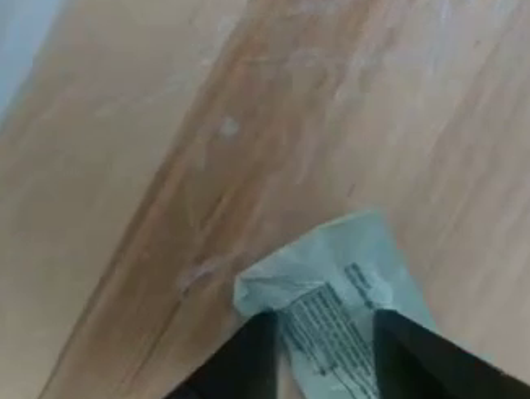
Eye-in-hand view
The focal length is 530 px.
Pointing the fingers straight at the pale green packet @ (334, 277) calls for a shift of 1 millimetre to the right and 16 millimetres up.
